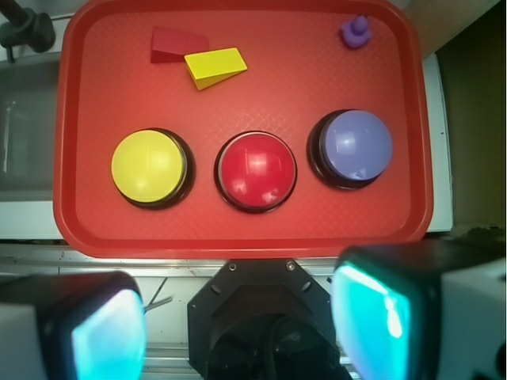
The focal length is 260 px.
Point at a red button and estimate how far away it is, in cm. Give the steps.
Pixel: (257, 172)
Edge pixels: (216, 172), (296, 172)
Span in pixels = 296 - 216 = 80 px
Physical span: about 8.2 cm
Depth = focal length * physical span / span in pixels = 260 * 8.2 / 80 = 26.6 cm
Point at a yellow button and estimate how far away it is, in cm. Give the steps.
Pixel: (150, 167)
Edge pixels: (114, 181), (181, 151)
Span in pixels = sqrt((181 - 114)^2 + (181 - 151)^2) = 73 px
Physical span: about 7.2 cm
Depth = focal length * physical span / span in pixels = 260 * 7.2 / 73 = 25.6 cm
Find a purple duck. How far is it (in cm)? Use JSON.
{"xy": [356, 31], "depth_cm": 28.2}
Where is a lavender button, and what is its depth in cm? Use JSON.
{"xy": [352, 146], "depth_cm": 25.9}
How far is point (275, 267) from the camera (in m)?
0.272
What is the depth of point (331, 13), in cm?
30.2
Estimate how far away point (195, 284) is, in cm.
28.7
